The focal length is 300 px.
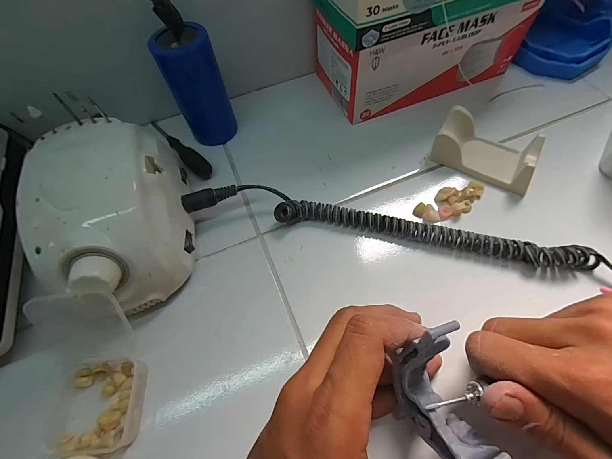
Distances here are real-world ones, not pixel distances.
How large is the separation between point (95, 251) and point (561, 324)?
0.280 meters

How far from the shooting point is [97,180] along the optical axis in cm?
20.8

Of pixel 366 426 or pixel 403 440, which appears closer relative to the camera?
pixel 366 426

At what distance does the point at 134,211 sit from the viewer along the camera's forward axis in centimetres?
20.8

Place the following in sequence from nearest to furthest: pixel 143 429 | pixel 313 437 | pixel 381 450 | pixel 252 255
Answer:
pixel 313 437, pixel 381 450, pixel 143 429, pixel 252 255

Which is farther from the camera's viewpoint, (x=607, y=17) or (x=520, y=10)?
(x=607, y=17)

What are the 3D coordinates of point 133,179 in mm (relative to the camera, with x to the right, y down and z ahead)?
(-124, -36, 218)

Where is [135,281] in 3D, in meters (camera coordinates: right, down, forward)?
(-0.122, 0.037, 0.215)

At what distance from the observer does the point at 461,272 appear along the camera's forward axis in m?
0.245

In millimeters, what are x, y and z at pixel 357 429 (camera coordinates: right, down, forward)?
(23, 88, 133)

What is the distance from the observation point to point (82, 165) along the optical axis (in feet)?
0.699

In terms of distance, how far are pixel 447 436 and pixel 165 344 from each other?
209mm

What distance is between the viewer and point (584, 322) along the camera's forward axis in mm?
153

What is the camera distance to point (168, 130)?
338mm

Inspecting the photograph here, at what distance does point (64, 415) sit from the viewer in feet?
0.685

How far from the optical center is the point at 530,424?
14.8 centimetres

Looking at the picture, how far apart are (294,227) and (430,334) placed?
0.503 feet

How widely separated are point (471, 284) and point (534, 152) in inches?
5.51

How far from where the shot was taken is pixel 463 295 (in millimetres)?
237

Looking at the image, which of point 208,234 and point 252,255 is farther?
point 252,255

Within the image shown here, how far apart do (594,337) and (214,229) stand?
0.894ft

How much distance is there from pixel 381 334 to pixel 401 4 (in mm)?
238

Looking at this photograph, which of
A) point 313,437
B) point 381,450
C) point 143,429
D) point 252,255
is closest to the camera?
point 313,437
